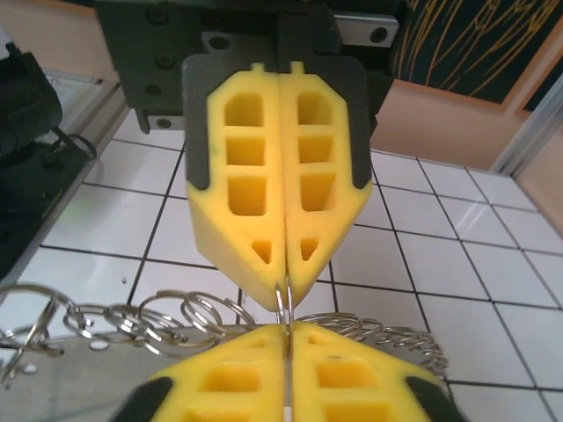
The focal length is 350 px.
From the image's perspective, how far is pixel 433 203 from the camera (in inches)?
21.26

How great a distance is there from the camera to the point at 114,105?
542mm

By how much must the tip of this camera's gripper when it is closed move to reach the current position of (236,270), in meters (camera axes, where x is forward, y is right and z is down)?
(0.002, -0.014, -0.019)

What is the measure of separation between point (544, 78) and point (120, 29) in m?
0.73

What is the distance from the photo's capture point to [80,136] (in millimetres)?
443

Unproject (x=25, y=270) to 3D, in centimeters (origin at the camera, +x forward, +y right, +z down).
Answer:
(31.3, -23.2, 5.1)

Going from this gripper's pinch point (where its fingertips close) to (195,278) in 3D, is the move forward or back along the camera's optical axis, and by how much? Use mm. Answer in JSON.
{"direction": "forward", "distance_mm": 254}

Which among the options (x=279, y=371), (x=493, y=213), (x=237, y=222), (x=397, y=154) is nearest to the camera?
(x=279, y=371)

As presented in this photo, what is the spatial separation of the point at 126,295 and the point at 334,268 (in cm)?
21.8

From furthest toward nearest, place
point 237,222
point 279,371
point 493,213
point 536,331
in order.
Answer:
1. point 493,213
2. point 536,331
3. point 237,222
4. point 279,371

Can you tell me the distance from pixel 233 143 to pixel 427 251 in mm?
419

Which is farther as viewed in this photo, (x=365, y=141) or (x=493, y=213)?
(x=493, y=213)

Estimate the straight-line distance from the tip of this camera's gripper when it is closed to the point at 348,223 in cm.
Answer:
3.6

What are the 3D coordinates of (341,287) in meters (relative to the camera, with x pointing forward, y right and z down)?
(0.378, 0.066, 0.080)

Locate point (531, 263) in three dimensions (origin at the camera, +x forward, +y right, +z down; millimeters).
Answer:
(483, 352, 68)

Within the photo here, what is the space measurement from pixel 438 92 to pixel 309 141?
0.62 metres

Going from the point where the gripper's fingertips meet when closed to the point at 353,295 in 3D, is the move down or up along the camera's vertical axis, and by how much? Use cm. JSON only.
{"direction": "down", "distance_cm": 5.3}

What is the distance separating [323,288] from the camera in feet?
1.22

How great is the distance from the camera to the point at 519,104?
63.2cm

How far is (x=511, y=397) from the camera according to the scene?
326 millimetres

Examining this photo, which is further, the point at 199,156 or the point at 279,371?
the point at 199,156

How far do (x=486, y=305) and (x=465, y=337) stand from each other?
0.07 m

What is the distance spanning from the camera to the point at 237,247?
88 mm

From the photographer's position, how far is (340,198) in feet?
0.31

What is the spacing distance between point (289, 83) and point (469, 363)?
35.9 centimetres

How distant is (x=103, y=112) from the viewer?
0.52m
